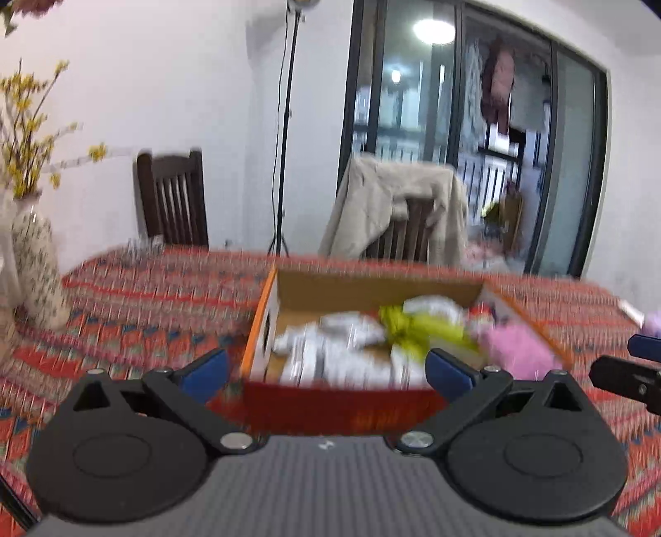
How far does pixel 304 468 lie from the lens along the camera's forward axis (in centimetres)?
5.1

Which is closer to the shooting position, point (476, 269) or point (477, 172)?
point (476, 269)

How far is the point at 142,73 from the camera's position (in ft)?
1.924

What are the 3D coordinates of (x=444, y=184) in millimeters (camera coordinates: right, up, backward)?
(455, 354, -1105)

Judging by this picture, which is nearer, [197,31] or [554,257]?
[197,31]

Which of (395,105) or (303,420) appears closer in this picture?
(303,420)

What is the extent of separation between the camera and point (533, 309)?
51.9cm

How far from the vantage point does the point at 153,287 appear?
0.472 meters

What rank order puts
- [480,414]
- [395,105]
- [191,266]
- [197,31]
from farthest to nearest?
[395,105], [197,31], [191,266], [480,414]

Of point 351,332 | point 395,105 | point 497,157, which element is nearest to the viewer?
point 351,332

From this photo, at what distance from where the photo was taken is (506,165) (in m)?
3.491

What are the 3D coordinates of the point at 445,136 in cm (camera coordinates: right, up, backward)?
(81.7, 96.4, -188.6)

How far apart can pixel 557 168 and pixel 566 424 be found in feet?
8.873

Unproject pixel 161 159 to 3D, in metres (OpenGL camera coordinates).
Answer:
(-0.480, 0.336, -0.758)

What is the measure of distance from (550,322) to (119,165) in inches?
39.76

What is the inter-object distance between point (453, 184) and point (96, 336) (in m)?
1.203

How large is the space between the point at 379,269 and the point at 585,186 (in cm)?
264.9

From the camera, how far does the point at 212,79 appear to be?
1.058m

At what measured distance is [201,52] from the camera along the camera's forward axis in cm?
88.6

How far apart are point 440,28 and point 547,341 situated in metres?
2.274

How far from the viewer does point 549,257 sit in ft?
7.197

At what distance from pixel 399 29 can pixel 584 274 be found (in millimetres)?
2575

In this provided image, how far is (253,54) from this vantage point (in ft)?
4.829
